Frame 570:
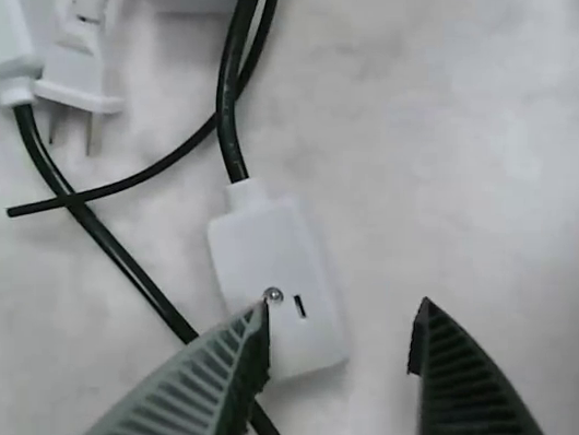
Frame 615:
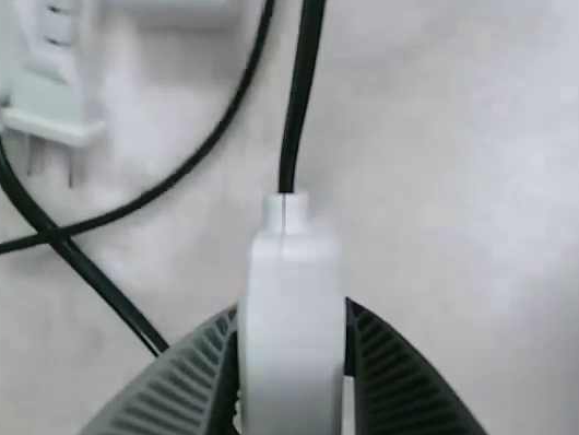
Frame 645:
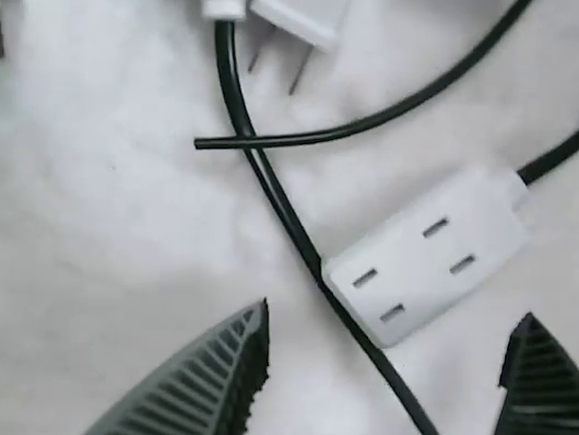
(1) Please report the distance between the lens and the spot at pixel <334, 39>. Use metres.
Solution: Roughly 0.124 m.
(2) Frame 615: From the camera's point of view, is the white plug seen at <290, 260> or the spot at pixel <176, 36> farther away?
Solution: The more distant is the spot at pixel <176, 36>.
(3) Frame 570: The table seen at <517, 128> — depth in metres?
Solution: The camera is 0.143 m from the table seen at <517, 128>.
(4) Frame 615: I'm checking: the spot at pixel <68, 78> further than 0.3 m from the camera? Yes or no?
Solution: no
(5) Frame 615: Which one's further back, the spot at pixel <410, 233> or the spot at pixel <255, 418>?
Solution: That's the spot at pixel <410, 233>.
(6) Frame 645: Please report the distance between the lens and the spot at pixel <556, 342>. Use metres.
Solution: I'd estimate 0.101 m.
